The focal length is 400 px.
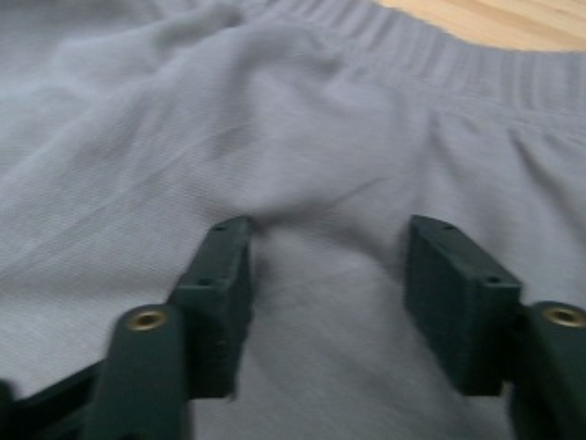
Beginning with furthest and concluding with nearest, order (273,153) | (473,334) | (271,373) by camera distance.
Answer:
(273,153)
(271,373)
(473,334)

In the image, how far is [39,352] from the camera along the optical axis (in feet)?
0.314

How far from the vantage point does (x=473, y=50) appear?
6.28 inches

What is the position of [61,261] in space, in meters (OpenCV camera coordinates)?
(-0.061, 0.011, 0.105)

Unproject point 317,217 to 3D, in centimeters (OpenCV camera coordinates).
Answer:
(0.7, -0.1, 11.6)

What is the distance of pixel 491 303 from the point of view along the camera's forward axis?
6.9 cm

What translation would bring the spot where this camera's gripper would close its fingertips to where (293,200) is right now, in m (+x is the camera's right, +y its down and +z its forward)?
(-0.009, -0.012, 0.002)

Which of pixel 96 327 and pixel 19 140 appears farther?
pixel 19 140

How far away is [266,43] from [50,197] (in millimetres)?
98

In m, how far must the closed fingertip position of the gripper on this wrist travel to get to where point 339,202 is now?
0.013

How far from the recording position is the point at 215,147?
130 millimetres

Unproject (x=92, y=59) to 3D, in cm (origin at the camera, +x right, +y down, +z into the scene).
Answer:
(-8.2, -6.5, 16.2)

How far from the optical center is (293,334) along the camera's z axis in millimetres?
96

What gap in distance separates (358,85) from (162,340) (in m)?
0.122

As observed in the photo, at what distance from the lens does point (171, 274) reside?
10.7 centimetres

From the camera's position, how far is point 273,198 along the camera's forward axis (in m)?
0.114

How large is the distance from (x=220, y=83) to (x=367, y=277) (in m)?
0.088

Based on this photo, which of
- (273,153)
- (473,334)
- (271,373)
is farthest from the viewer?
(273,153)

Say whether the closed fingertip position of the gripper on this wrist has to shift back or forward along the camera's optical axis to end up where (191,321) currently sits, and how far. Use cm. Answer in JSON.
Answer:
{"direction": "back", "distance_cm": 4.1}

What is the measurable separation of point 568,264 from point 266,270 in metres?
0.080

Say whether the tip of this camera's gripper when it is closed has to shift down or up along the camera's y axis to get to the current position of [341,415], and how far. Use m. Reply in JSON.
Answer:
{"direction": "down", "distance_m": 0.037}

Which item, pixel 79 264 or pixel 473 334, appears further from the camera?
pixel 79 264

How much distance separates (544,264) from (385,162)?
0.171ft

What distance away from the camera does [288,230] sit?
116 millimetres

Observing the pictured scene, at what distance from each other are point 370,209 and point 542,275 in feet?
0.156

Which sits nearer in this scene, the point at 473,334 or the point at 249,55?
the point at 473,334

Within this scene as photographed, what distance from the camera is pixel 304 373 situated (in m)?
0.092
